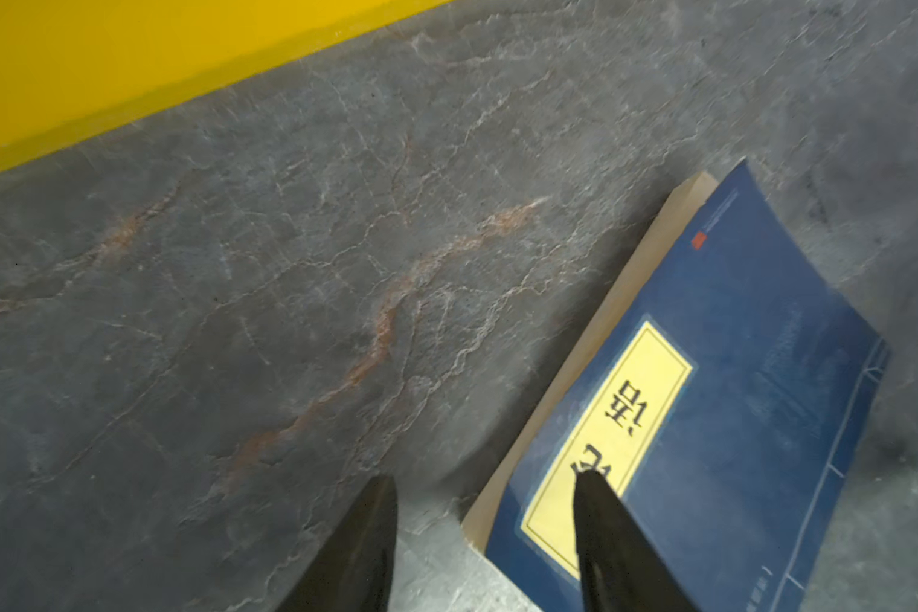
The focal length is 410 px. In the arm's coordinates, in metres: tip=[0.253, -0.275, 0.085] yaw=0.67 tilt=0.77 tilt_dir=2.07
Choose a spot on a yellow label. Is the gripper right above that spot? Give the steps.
Yellow label: at (622, 419)
Going straight down, the gripper lands at: (443, 455)
Offset right in the picture ≈ 0.072 m
Offset up in the picture ≈ 0.013 m
Picture right, in the arm's axes = (cos(yaw), sin(yaw)) = (cos(0.67), sin(0.67)) = (0.784, 0.621)
Picture up, in the arm's axes = (-sin(yaw), cos(yaw)) = (-0.621, 0.784)
Move = offset right · picture right + offset up · picture up = 0.072 · (0.784, 0.621) + 0.013 · (-0.621, 0.784) = (0.048, 0.055) m
Target = tip + move = (0.253, -0.275) + (0.048, 0.055) = (0.301, -0.220) m
Length of the move = √(0.048² + 0.055²) = 0.073 m
Lined up (within 0.02 m)? 0.073 ≥ 0.02, so no
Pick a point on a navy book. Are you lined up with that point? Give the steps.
Navy book: at (710, 397)
Going straight down, the gripper lands at: (443, 455)
Offset right in the picture ≈ 0.114 m
Offset up in the picture ≈ 0.021 m
Picture right, in the arm's axes = (cos(yaw), sin(yaw)) = (cos(0.67), sin(0.67)) = (0.784, 0.621)
Picture up, in the arm's axes = (-sin(yaw), cos(yaw)) = (-0.621, 0.784)
Move = offset right · picture right + offset up · picture up = 0.114 · (0.784, 0.621) + 0.021 · (-0.621, 0.784) = (0.076, 0.087) m
Target = tip + move = (0.253, -0.275) + (0.076, 0.087) = (0.329, -0.188) m
Length of the move = √(0.076² + 0.087²) = 0.116 m
Lined up (within 0.02 m)? 0.116 ≥ 0.02, so no
